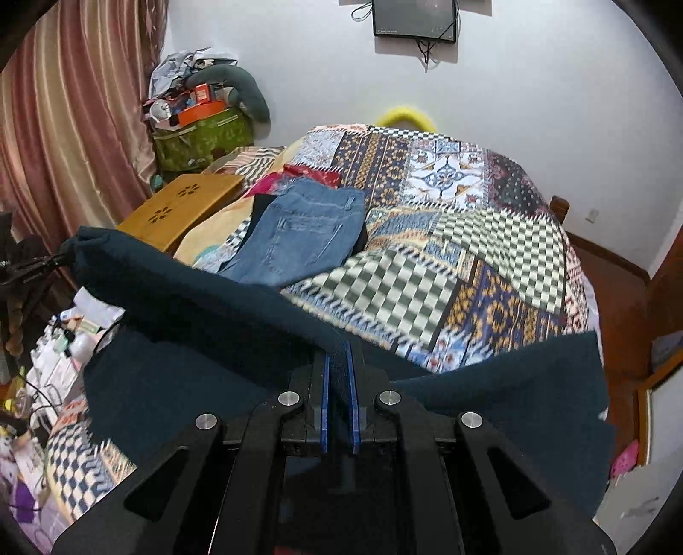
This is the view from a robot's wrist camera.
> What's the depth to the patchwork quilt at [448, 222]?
39.1cm
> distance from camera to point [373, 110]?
121.4cm
